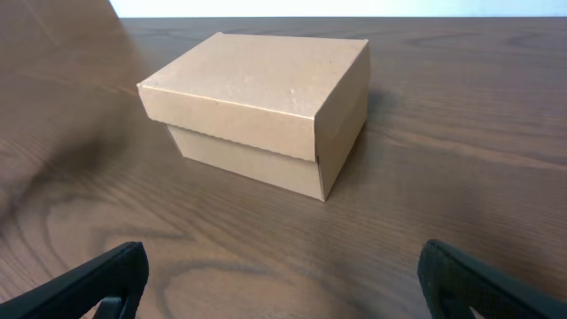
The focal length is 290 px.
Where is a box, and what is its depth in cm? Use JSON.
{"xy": [259, 98], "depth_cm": 23.0}
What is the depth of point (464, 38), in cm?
43.5
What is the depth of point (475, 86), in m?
0.354
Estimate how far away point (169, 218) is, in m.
0.296
